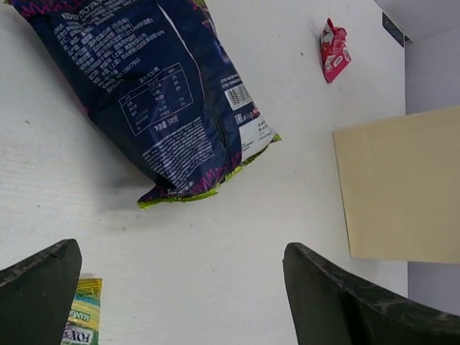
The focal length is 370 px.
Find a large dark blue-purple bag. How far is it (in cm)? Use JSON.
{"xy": [140, 54], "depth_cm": 28.6}
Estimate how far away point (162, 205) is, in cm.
37.7
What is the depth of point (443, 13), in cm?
76.7
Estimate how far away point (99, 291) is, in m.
0.31
